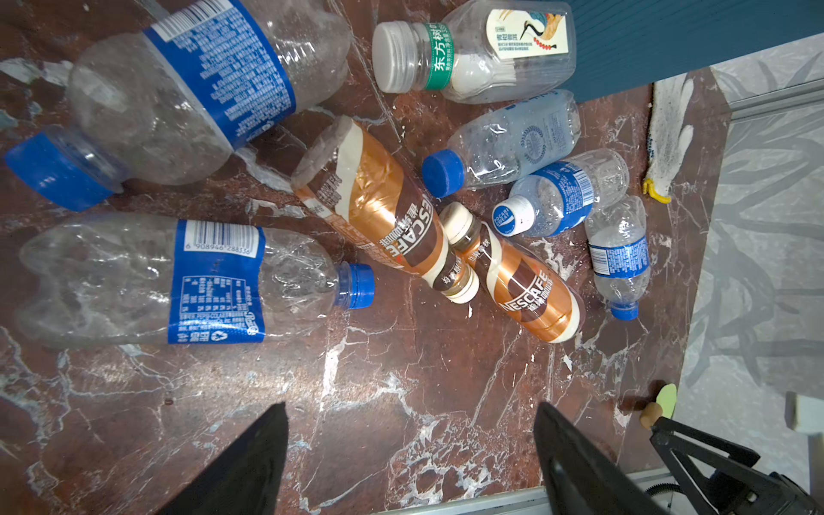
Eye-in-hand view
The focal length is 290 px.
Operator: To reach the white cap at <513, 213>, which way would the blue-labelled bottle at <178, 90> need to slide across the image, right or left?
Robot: right
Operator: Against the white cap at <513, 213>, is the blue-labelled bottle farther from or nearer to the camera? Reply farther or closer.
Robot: closer
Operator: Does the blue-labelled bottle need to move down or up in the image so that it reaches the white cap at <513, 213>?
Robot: down
